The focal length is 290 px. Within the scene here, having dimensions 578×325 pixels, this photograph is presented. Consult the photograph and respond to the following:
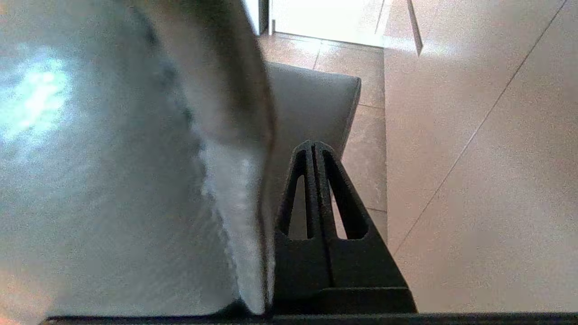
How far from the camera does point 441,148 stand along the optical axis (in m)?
0.557

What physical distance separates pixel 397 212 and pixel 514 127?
0.504 meters

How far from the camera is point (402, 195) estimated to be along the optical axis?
0.784m

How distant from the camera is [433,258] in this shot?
49.6 centimetres

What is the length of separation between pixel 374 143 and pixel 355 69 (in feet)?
1.883

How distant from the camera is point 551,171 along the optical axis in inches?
10.48

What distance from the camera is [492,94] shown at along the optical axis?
1.307ft

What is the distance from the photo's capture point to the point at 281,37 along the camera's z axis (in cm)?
177.7

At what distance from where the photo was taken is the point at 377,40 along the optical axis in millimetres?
1741

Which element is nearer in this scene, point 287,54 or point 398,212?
point 398,212

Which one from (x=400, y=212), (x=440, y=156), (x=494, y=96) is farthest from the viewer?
(x=400, y=212)

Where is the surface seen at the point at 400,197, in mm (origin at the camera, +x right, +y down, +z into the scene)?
(299, 94, 801)

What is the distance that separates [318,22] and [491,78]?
153.4cm

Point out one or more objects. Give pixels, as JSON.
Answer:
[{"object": "backrest", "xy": [113, 180]}]

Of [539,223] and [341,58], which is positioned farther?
[341,58]

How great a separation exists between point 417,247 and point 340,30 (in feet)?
4.989

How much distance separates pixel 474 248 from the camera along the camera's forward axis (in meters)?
0.368

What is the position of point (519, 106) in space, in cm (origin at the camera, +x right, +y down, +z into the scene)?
(26.3, -6.5, 33.3)
